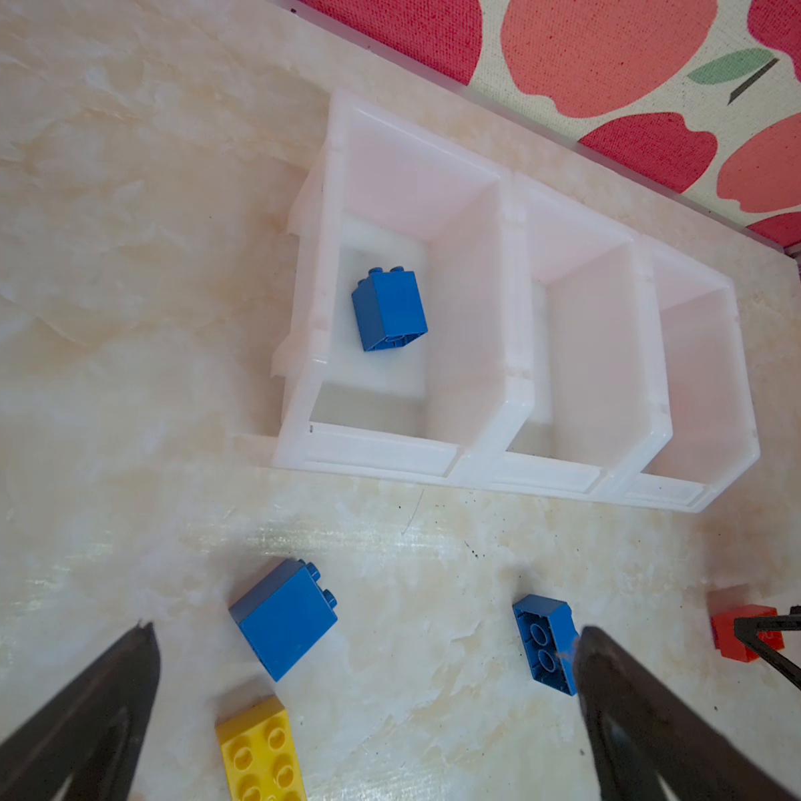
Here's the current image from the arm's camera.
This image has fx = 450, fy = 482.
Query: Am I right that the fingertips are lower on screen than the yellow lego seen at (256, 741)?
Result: no
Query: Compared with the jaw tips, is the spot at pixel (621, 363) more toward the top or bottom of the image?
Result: top
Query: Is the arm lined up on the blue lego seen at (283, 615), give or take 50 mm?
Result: no
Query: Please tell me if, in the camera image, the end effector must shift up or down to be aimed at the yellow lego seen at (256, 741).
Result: down
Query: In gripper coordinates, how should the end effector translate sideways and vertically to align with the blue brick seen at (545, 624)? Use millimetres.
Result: right: 120, down: 170
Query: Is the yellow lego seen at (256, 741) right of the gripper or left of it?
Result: left
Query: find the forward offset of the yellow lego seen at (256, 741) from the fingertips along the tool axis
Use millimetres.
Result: 58
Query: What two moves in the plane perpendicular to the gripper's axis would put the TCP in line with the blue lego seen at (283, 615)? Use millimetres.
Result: left: 38, down: 98
